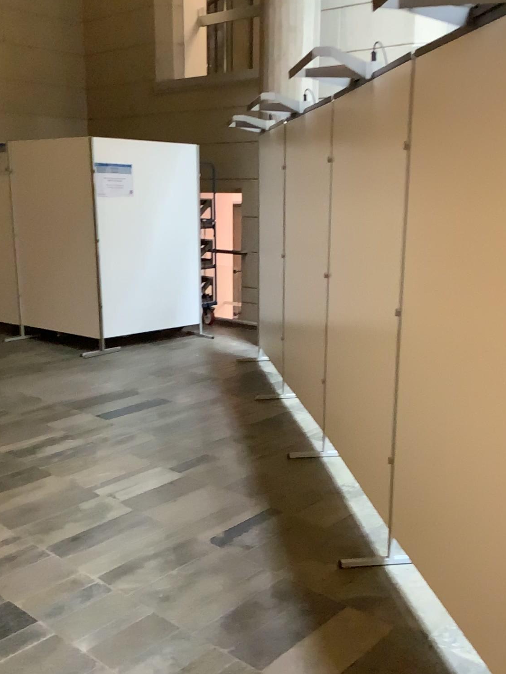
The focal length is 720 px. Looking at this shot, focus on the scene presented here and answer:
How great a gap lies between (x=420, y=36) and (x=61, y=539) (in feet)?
7.98

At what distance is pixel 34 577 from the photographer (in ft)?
9.15

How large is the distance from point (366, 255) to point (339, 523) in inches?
48.0

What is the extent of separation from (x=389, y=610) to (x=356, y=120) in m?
2.09

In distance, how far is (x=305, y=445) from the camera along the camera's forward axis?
4313 mm

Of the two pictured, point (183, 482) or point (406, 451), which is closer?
point (406, 451)

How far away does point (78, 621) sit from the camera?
251cm

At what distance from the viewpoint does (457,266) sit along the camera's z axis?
221 centimetres

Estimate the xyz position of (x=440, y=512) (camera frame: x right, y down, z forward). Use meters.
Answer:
(0.62, 0.59, 2.37)

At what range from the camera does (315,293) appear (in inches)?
166

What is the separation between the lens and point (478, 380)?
81.9 inches

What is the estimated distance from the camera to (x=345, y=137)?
3.48 m

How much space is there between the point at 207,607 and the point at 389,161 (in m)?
1.83

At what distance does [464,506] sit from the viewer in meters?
2.18

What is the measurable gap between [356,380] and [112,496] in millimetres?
1338

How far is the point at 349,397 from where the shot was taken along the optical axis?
3.48m

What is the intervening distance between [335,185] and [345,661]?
90.5 inches

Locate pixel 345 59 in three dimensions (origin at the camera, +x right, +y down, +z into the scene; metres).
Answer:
(0.39, -1.16, 3.06)

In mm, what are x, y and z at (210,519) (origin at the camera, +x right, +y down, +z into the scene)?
(-197, 849, 3312)
